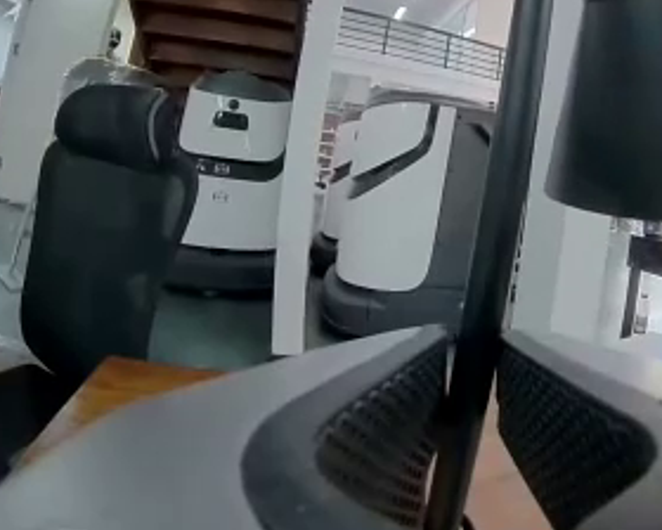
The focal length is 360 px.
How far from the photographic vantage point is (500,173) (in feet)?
0.28

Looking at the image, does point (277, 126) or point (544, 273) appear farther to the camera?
point (277, 126)

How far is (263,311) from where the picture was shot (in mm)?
1770

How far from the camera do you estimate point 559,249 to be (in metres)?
0.96

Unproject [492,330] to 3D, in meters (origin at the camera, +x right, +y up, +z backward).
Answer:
(0.044, -0.021, -0.098)

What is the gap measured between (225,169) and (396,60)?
5614 mm

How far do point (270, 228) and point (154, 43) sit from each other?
1926mm

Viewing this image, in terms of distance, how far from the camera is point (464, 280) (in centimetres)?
138.3

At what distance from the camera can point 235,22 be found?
2.26 m

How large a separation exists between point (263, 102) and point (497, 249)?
1751 mm

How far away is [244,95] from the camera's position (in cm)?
161.6

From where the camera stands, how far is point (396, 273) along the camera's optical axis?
4.586 ft

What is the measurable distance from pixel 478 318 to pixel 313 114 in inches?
41.08

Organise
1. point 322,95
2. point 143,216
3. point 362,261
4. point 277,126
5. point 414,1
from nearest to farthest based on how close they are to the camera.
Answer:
point 143,216 < point 322,95 < point 362,261 < point 277,126 < point 414,1

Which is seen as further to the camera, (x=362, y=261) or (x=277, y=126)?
(x=277, y=126)

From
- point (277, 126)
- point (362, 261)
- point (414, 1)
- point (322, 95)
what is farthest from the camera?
point (414, 1)

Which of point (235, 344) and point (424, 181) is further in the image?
point (235, 344)

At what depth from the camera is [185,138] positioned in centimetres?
167.9

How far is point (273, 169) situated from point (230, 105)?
0.35 metres

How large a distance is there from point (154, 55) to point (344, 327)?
2471mm

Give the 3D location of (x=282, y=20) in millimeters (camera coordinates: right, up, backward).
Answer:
(-432, 1558, -2102)

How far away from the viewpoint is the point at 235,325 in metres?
1.62

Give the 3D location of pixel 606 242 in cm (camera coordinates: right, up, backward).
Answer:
(88.5, 2.5, -95.0)
